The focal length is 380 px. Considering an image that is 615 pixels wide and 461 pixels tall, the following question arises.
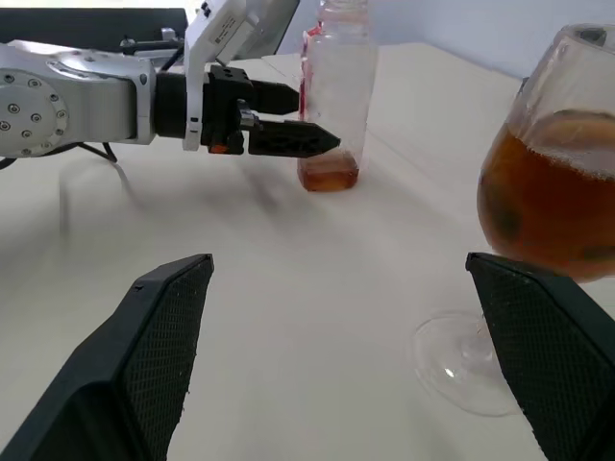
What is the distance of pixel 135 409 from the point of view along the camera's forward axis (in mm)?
60

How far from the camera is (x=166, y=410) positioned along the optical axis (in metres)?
0.072

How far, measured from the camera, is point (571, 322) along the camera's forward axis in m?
0.065

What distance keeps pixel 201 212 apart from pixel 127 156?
13.3 cm

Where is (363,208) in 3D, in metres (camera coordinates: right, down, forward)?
(0.055, -0.020, 0.345)

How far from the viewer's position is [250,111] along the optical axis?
11.05 inches

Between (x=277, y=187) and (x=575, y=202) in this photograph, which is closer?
(x=575, y=202)

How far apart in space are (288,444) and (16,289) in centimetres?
21.0

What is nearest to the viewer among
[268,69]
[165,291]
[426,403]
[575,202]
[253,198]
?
[165,291]

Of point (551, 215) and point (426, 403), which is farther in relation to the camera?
point (426, 403)

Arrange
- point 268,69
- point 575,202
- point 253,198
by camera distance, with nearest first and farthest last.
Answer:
1. point 575,202
2. point 253,198
3. point 268,69

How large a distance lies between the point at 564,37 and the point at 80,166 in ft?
1.307

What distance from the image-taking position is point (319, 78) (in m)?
0.300

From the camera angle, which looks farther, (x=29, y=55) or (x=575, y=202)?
(x=29, y=55)

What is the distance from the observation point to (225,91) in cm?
28.1

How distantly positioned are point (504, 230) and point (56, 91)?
26.6cm

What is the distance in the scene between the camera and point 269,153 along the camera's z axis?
0.303 m

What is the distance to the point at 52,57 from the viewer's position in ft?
0.821

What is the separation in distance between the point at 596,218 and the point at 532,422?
0.261ft

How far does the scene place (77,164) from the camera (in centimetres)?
37.8

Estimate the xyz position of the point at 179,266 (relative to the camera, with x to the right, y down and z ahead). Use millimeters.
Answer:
(-28, 8, 87)

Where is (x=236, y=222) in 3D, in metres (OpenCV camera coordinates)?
(-0.055, -0.007, 0.319)

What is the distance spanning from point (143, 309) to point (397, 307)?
216 millimetres
